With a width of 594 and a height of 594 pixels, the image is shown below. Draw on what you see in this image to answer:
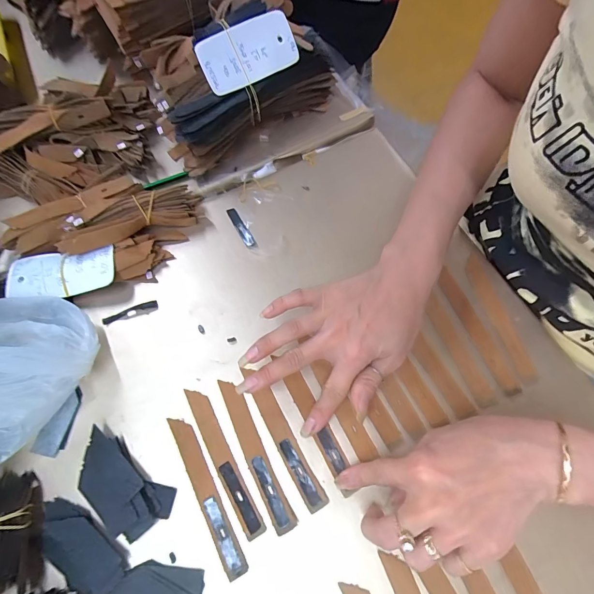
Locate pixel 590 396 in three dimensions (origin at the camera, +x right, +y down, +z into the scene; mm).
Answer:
(245, 83, 306)

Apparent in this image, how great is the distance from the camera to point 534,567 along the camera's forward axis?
256 mm

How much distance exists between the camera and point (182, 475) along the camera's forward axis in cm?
29.6

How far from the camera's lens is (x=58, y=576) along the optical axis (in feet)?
0.887

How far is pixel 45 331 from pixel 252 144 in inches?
11.61

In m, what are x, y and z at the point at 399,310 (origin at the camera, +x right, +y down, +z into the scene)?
(0.083, 0.011, 0.297)

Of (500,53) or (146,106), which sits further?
(146,106)

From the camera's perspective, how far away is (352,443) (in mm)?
304

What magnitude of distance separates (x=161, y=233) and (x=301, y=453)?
0.842ft

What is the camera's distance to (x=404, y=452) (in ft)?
0.976

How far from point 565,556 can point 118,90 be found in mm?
631

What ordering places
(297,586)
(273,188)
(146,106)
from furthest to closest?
1. (146,106)
2. (273,188)
3. (297,586)

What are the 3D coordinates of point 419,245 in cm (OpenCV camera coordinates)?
(10.1, -4.2, 30.3)

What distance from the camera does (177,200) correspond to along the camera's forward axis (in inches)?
15.28

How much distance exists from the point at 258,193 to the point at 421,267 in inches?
8.10

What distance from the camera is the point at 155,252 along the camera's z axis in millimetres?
374

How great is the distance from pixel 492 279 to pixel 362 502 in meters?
0.237

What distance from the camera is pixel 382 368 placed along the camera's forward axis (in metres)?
0.300

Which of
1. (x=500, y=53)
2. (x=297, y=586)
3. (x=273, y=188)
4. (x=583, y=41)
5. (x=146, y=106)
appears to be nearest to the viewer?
(x=583, y=41)

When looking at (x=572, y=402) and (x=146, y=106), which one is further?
(x=146, y=106)

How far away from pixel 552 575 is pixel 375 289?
23.3 cm

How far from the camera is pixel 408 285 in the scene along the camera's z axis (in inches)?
11.79

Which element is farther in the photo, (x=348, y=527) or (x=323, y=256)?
(x=323, y=256)
